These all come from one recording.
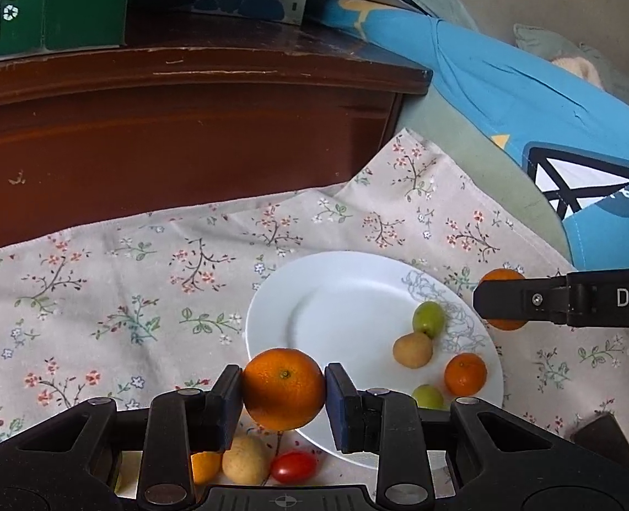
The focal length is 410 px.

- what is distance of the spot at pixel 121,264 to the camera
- 306 mm.
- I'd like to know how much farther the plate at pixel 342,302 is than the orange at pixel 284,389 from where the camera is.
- 196 mm.
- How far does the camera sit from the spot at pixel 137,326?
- 274 mm.
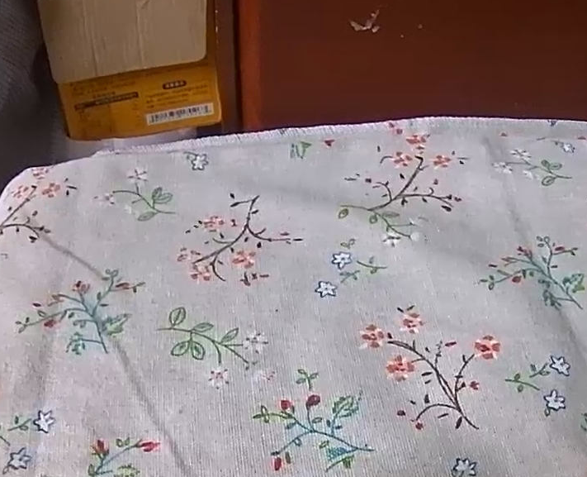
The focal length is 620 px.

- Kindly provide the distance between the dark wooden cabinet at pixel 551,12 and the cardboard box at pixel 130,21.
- 282 mm.
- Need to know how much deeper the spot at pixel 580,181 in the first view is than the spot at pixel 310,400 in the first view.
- 148 mm.
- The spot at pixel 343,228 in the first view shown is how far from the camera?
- 417 mm.
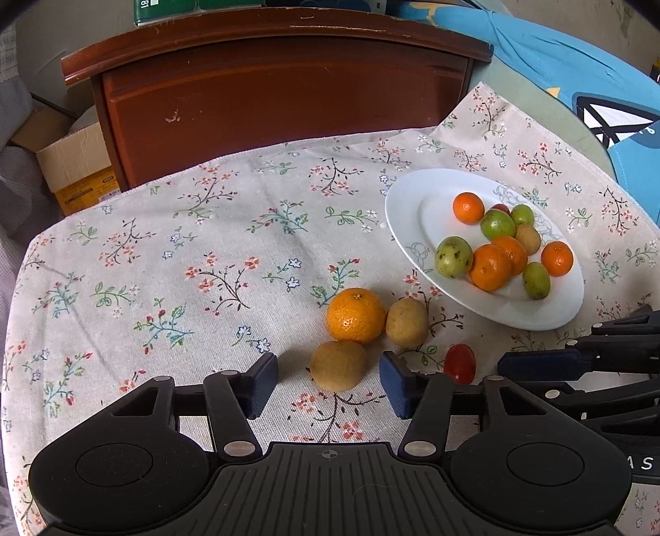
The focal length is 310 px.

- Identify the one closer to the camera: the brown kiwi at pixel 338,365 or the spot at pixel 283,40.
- The brown kiwi at pixel 338,365.
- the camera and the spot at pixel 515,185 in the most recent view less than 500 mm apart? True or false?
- True.
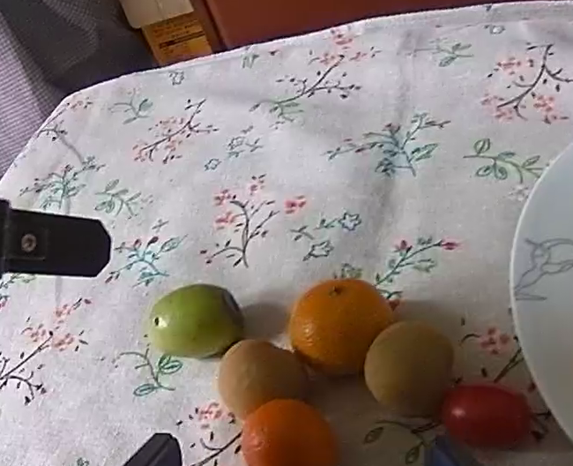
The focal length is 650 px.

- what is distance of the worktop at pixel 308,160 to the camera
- 315 mm.
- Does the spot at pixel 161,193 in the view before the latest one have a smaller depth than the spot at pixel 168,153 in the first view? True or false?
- True.
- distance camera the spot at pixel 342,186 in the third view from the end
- 311 mm.
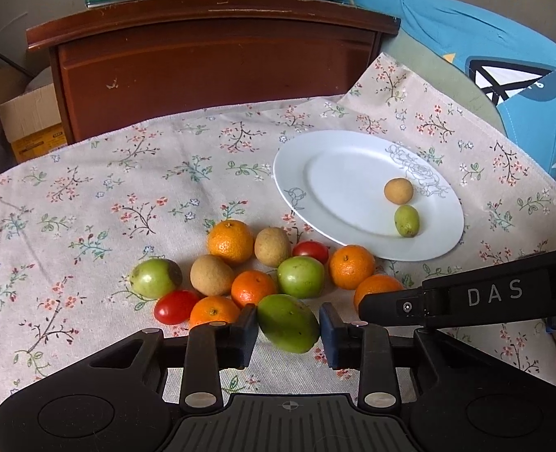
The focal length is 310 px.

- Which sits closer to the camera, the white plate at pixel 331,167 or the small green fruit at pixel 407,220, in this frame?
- The small green fruit.
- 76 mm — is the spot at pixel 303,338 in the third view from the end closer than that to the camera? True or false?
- False.
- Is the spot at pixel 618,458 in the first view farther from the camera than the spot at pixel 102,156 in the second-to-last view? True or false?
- False.
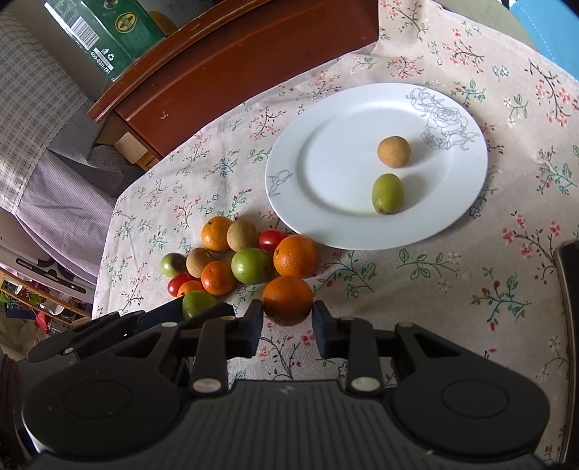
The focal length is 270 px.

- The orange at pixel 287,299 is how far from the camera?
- 137 mm.
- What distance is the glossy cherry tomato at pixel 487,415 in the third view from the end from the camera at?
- 176 mm.
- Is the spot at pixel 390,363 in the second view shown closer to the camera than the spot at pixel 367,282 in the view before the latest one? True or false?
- False.
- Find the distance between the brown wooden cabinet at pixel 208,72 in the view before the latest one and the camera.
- 343 mm.
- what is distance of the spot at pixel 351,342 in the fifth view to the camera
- 102 mm.
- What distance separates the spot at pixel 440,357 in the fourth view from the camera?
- 190 mm.
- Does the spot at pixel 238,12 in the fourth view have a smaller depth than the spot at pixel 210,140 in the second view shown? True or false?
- False.
